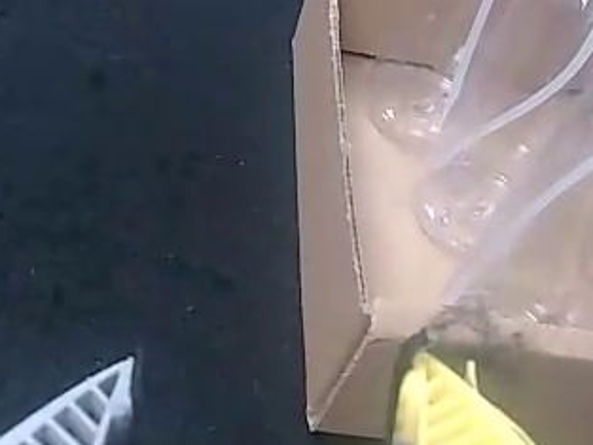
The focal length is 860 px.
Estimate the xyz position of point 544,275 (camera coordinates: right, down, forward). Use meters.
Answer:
(0.060, 0.013, 0.214)

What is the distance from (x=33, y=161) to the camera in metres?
0.25

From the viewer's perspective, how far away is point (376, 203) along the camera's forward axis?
277 millimetres

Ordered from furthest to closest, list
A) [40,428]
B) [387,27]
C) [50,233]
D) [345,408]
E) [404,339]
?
[387,27]
[50,233]
[345,408]
[404,339]
[40,428]

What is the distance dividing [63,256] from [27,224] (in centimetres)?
1.5

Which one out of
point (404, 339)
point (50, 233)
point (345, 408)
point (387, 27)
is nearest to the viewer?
point (404, 339)

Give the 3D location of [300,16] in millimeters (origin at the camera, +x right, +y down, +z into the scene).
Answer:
(1, -73, 311)

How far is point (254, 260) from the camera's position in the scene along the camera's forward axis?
0.822 feet

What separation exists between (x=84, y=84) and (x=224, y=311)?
9.6cm

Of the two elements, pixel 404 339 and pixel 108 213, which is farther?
pixel 108 213

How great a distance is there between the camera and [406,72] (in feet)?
1.04

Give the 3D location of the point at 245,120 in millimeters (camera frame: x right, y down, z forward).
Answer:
(-17, -34, 289)

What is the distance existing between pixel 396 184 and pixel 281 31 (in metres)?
0.08

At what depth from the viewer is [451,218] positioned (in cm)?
27.5

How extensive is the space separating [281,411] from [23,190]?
3.87 inches

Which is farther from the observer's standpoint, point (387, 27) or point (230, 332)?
point (387, 27)

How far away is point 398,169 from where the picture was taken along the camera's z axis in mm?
290

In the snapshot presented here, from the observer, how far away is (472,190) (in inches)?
10.88

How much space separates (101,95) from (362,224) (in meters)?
0.09

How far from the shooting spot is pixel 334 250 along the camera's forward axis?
0.710ft

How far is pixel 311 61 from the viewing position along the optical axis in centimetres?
27.8

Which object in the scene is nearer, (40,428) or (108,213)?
(40,428)

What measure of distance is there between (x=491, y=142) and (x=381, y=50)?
0.07 m
